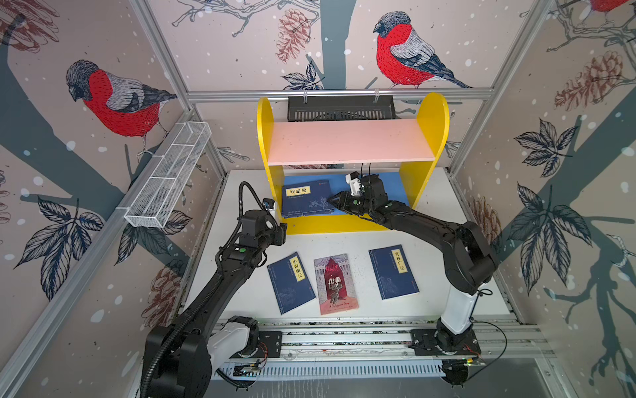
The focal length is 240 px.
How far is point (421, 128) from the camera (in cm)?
80.6
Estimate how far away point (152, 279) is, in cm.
78.2
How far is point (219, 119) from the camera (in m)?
1.03
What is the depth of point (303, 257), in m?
0.93
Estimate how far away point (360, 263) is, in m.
0.91
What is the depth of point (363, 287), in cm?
86.0
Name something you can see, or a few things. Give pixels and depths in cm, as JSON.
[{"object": "red Hamlet book", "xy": [336, 292], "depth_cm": 83.9}, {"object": "black plastic tray", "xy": [309, 110], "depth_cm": 95.5}, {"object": "aluminium base rail", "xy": [349, 340], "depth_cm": 76.1}, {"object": "white wire mesh basket", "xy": [151, 208], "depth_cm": 70.5}]
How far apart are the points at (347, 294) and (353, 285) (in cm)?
3.6
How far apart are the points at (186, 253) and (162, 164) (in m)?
0.39
